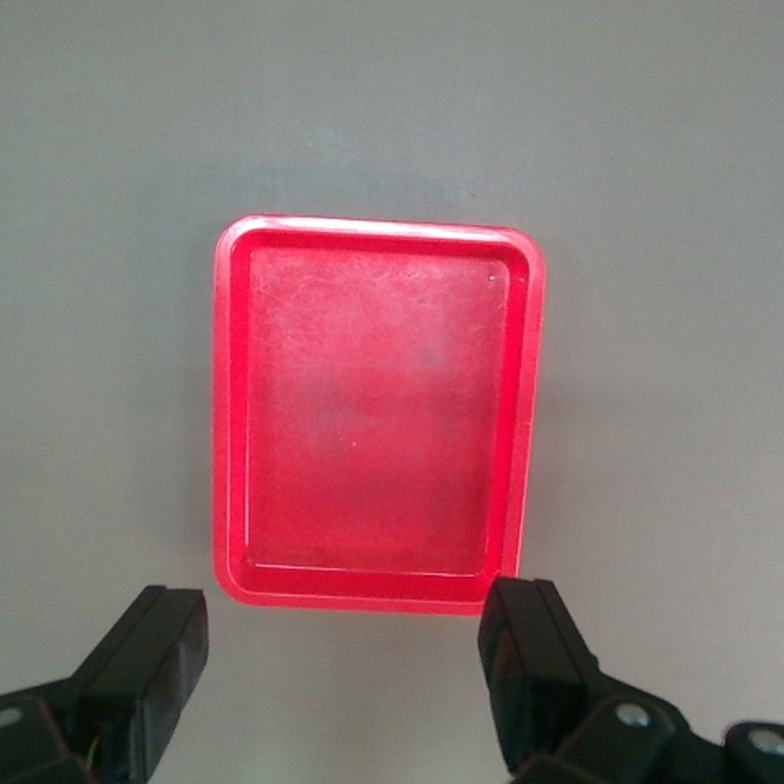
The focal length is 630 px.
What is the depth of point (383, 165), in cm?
51.6
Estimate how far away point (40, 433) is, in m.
0.556
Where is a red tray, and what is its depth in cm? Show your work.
Location: (376, 371)
Edges: (360, 609), (382, 222)
Apparent span = √((382 − 360)² + (609 − 222)²) = 388 px
Actual span ≈ 33.0 cm
Depth = focal length × actual span / apparent span = 630 × 33.0 / 388 = 53.6 cm
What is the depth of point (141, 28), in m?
0.498
